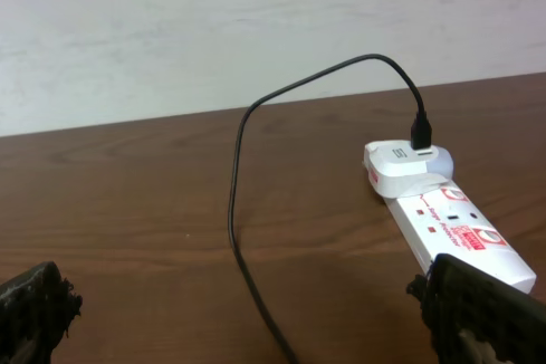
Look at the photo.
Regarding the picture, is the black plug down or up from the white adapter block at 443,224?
up
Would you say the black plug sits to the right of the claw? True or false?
true
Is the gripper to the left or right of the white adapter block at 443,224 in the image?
left
